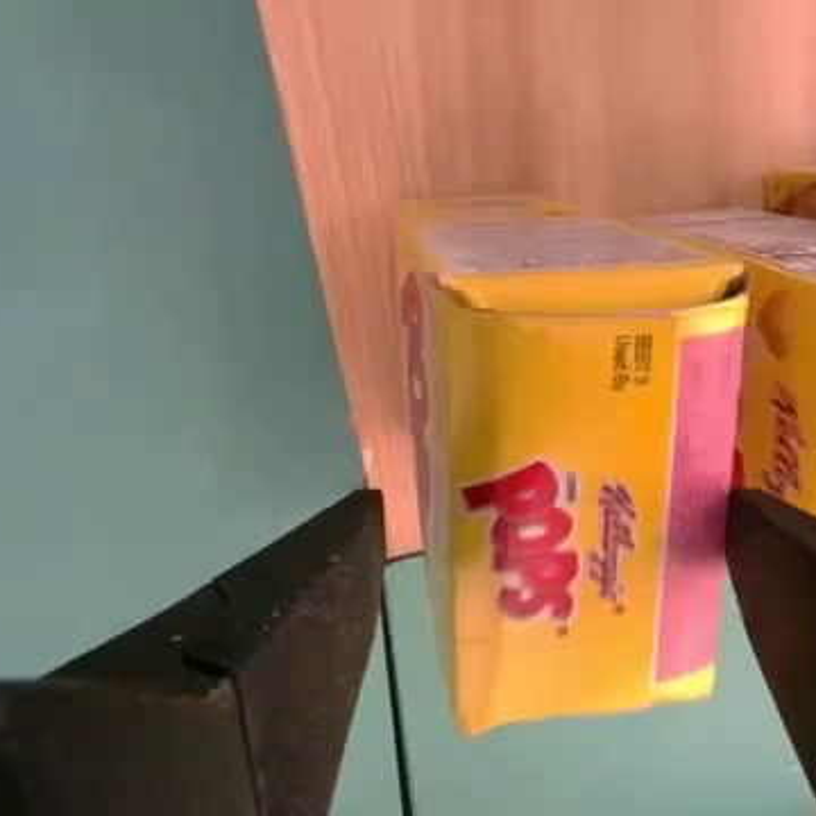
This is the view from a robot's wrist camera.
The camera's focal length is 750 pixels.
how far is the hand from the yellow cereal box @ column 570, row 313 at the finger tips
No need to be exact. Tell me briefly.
3 cm, roughly.
